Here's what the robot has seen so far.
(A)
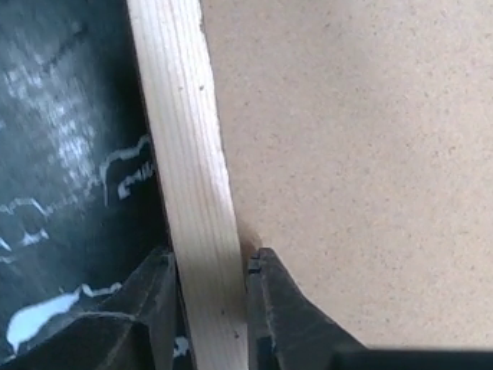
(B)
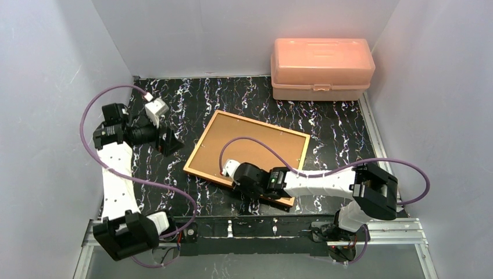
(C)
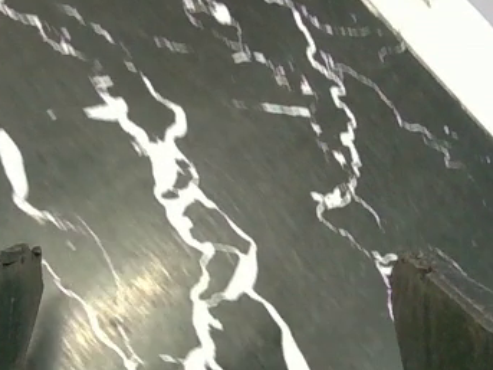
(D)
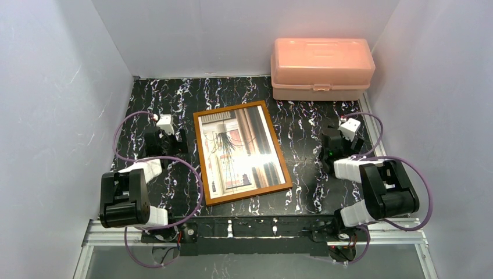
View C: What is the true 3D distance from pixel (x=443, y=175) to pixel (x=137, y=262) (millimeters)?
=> 117 millimetres
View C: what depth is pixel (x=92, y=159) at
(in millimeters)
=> 206 millimetres
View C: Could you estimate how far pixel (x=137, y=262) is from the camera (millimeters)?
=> 198 millimetres
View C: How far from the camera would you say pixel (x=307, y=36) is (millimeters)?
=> 241 millimetres
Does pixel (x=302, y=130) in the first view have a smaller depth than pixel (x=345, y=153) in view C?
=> Yes
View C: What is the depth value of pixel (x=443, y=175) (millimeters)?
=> 232 millimetres
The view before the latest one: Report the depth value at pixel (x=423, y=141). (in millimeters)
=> 235 millimetres
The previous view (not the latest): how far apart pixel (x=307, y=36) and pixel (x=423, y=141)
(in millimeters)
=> 60 millimetres
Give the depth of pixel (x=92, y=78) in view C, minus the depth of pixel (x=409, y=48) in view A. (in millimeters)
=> 43 millimetres
